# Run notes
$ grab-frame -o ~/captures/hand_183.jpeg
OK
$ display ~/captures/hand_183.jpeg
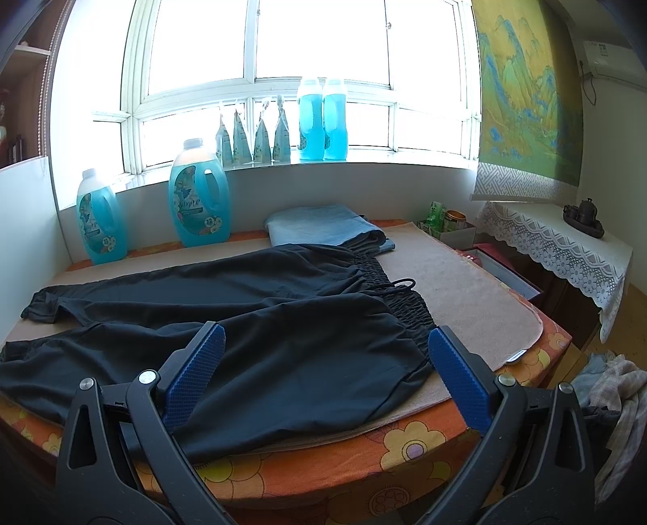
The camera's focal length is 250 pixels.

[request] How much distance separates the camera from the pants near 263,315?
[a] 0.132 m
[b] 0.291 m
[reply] b
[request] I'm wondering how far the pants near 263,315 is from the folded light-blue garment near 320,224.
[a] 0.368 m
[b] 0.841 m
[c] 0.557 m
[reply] a
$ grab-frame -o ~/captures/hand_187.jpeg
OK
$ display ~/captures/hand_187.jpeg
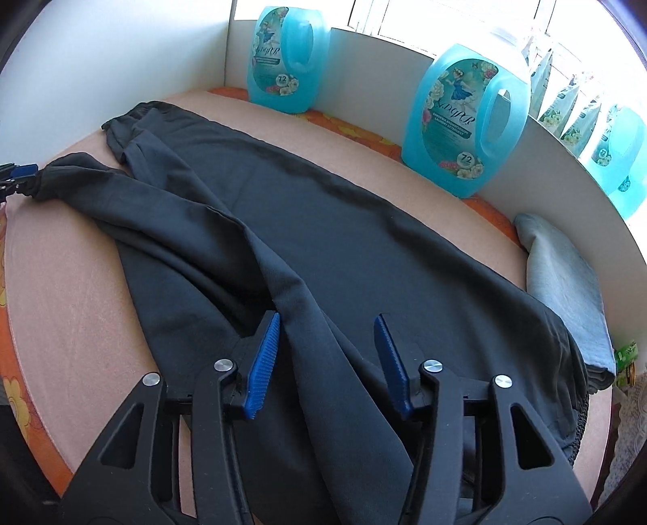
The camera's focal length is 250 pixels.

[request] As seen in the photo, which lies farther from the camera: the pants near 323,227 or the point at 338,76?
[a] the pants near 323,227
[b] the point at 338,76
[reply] b
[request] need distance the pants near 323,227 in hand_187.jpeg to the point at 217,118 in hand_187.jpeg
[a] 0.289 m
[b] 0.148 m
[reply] a
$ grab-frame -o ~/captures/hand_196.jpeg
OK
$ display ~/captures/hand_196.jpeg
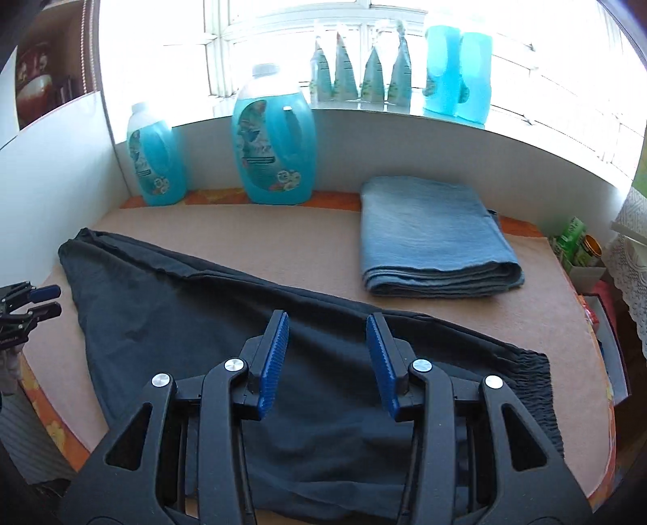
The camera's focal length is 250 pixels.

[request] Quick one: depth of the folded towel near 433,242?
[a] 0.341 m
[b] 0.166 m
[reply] a
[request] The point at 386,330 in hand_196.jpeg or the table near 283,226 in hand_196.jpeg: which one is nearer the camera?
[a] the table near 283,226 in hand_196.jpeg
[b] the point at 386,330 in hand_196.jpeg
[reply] b
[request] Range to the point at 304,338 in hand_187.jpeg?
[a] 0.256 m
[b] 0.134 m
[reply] b
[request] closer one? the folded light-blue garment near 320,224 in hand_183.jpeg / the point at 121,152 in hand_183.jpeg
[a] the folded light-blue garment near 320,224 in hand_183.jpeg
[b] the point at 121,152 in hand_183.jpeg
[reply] a
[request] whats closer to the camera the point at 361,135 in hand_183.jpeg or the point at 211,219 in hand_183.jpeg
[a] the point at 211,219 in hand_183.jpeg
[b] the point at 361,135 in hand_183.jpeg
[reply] a
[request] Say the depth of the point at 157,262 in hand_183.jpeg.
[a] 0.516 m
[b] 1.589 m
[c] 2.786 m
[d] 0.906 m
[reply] a
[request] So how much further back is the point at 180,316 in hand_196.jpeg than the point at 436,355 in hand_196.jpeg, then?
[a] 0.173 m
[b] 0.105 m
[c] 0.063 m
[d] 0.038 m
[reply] c
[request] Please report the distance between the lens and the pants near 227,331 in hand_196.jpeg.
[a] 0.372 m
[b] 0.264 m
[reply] b
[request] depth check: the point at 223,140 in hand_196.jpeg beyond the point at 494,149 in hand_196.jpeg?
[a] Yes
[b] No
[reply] a
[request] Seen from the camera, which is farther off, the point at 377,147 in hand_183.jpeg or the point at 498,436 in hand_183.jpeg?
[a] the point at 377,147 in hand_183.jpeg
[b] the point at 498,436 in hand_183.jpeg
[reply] a
